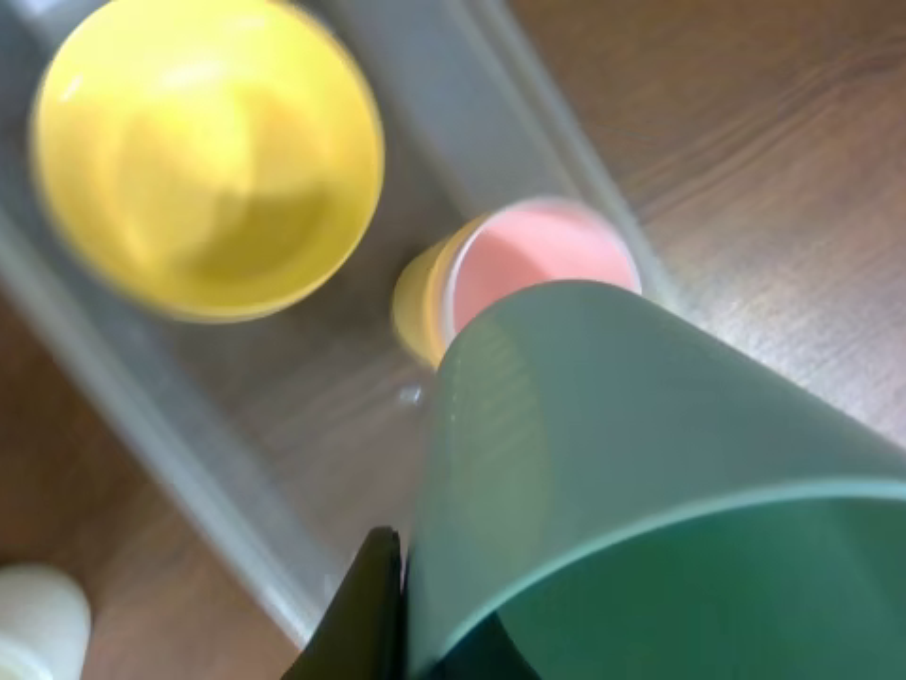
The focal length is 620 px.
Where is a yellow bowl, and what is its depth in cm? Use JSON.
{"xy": [208, 140], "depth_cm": 26.4}
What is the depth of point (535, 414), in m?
0.089
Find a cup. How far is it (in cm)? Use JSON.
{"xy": [601, 484], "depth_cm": 6.8}
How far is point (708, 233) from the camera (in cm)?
35.8
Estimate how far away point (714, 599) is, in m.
0.113
